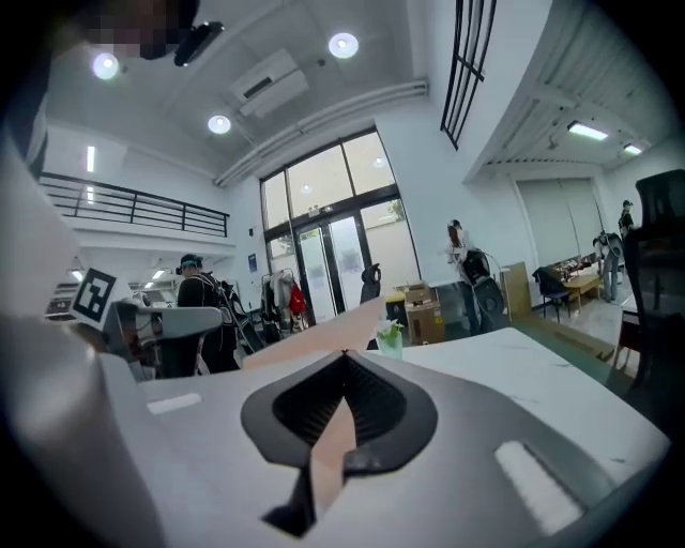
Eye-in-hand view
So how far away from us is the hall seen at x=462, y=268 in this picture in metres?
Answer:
1.63 m
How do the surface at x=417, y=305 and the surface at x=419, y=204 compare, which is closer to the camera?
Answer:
The surface at x=417, y=305
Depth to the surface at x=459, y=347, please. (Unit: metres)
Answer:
0.44 m
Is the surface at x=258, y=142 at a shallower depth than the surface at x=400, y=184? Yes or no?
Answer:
No
